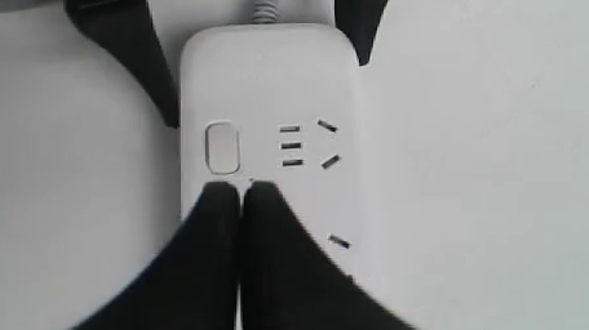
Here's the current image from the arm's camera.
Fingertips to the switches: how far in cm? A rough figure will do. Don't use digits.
Eleven centimetres.

